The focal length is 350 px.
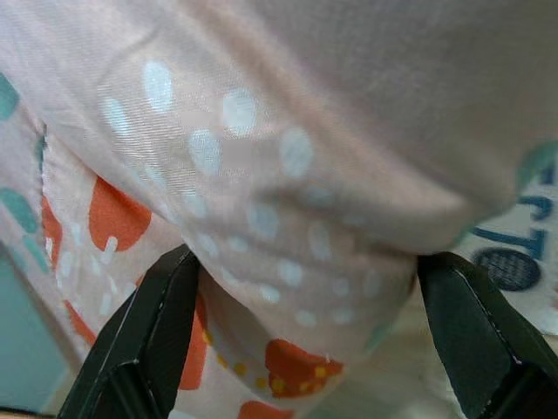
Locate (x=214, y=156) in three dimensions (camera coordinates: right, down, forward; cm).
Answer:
(-1.3, -0.9, 6.9)

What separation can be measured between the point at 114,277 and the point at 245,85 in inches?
3.46

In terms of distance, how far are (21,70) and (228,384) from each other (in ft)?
0.36

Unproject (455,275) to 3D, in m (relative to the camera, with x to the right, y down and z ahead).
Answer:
(0.043, 0.017, 0.086)

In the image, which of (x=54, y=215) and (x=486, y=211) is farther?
(x=54, y=215)

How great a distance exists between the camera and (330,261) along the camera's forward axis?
7.8 cm

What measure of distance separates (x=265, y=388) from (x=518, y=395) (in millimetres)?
76

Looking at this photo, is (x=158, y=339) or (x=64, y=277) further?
(x=64, y=277)

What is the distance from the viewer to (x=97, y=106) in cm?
7.8

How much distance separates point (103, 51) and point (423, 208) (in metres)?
0.07

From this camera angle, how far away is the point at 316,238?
0.07m

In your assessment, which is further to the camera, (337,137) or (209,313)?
(209,313)

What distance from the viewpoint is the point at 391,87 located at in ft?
0.20

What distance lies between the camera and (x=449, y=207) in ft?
0.23

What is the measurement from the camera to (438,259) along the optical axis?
3.60 inches

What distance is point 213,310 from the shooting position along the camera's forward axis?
0.345 ft

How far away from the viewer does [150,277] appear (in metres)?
0.08

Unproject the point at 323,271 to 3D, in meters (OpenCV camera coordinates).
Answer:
(0.010, 0.015, 0.080)

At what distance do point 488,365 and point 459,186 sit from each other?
0.04m

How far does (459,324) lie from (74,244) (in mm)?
121

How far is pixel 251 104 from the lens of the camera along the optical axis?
6.3cm
